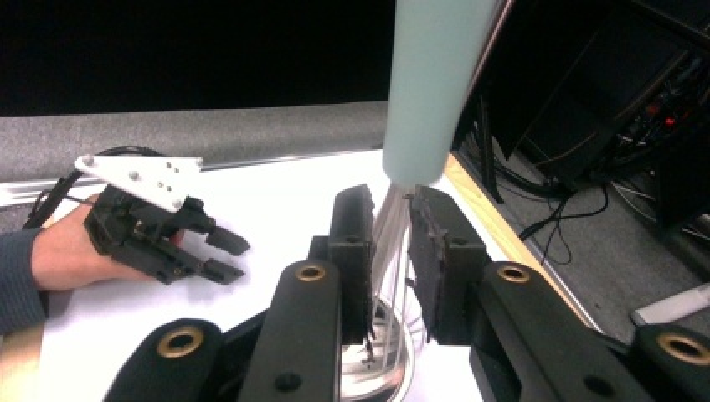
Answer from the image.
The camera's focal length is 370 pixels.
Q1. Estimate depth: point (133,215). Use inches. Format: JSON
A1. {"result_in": 11.5}

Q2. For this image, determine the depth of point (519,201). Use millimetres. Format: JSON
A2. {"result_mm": 1515}

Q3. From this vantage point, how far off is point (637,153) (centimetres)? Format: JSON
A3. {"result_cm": 155.0}

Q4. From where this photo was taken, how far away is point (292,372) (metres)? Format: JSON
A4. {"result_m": 0.049}

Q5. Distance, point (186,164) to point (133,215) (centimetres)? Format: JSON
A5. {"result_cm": 5.8}

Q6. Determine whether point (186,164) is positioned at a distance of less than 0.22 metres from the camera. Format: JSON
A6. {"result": false}

